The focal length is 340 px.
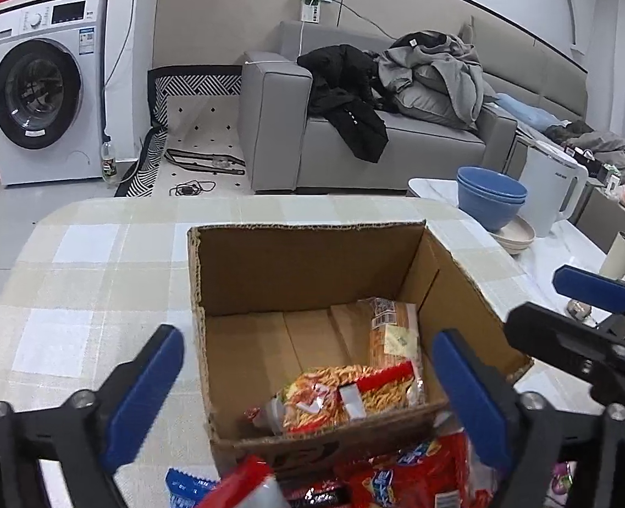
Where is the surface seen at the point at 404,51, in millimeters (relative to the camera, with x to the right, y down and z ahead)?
(655, -1417, 2057)

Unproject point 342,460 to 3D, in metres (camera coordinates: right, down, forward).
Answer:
(0.021, 0.141, 0.203)

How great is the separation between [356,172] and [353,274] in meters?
1.650

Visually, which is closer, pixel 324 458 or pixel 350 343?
pixel 324 458

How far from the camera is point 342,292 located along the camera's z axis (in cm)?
33.6

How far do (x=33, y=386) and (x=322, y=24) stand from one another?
2739 mm

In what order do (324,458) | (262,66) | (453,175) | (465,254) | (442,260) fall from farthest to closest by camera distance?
1. (453,175)
2. (262,66)
3. (465,254)
4. (442,260)
5. (324,458)

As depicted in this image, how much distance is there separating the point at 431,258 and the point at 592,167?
68.71 inches

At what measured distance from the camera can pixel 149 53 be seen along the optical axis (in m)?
1.883

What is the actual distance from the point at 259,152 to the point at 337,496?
160.1cm

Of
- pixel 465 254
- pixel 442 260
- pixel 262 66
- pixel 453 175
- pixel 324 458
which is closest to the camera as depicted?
pixel 324 458

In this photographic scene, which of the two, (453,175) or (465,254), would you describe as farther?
(453,175)

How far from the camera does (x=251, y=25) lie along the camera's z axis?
2.078 metres

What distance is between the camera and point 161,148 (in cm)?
210.6

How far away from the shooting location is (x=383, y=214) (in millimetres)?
519

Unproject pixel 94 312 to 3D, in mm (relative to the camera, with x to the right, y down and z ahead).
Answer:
(-247, 70, 329)

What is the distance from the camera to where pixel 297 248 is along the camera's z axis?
0.934 ft

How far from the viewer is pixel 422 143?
6.188 feet

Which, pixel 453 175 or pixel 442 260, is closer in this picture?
pixel 442 260

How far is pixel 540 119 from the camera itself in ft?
7.614

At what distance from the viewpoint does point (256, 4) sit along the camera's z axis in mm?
1987

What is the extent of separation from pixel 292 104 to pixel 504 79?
8.626ft

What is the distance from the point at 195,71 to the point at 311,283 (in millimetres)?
2411
